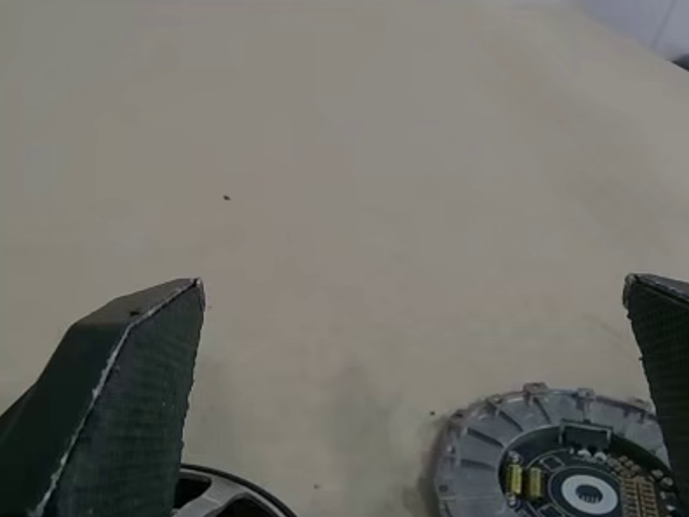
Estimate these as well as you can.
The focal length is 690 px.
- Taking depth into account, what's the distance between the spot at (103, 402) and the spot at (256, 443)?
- Approximately 136 millimeters.
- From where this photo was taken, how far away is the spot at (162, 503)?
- Approximately 87 millimeters.
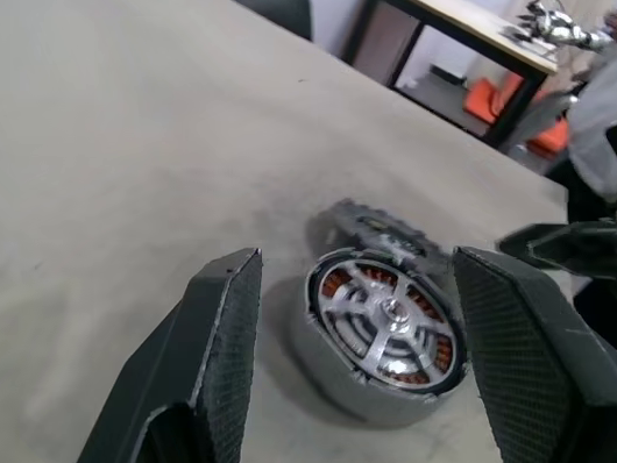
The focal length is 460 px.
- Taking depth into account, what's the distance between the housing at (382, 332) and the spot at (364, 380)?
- Approximately 28 millimeters.
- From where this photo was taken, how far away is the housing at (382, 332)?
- Approximately 204 millimeters.
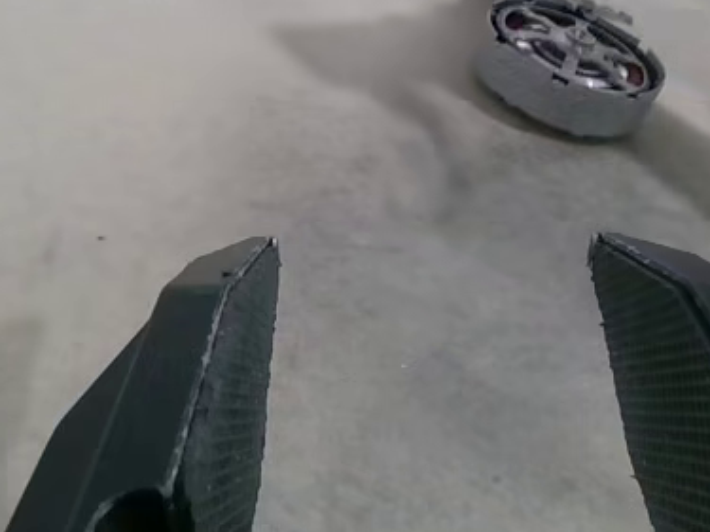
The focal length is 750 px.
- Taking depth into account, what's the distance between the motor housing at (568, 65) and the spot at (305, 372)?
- Approximately 191 millimeters.
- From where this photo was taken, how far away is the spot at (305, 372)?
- Approximately 200 millimeters.
